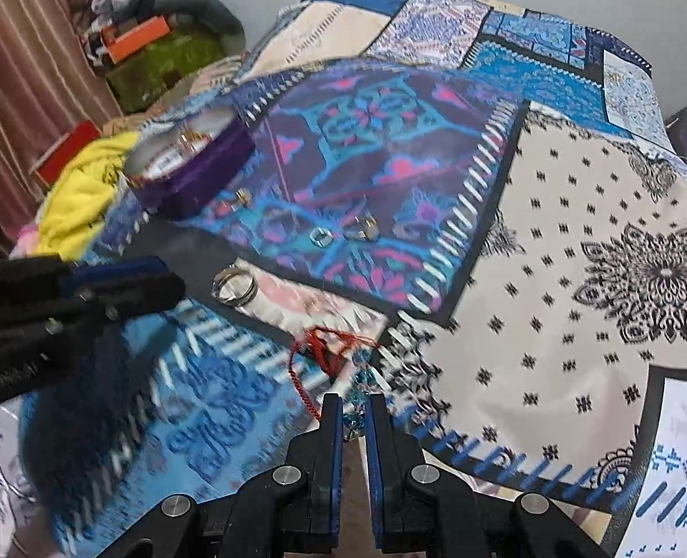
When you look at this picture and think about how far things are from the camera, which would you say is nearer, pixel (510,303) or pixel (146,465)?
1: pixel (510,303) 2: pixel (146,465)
2
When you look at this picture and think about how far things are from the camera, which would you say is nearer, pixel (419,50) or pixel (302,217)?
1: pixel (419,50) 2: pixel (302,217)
2
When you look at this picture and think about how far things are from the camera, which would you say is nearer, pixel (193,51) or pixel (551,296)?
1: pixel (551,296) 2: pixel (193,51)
1
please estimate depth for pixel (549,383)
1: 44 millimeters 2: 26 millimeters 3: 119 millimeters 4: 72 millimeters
3
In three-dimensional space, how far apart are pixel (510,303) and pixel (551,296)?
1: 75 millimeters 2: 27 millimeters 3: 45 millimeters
2
